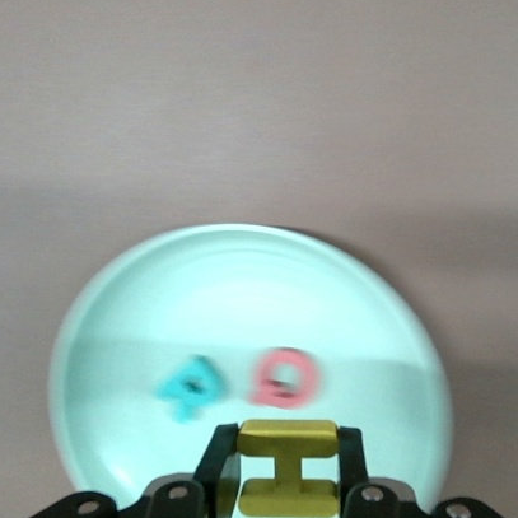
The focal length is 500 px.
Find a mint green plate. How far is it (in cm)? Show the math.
Location: (222, 293)
Edge pixels: (52, 365), (441, 367)
Size in pixels = √((441 − 52)² + (367 − 365)²) = 389 px
Physical size ≈ 19.4 cm
Depth = focal length × physical size / size in pixels = 500 × 19.4 / 389 = 24.9 cm
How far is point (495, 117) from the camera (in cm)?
23.2
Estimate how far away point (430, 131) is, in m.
0.24
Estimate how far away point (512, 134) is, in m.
0.23
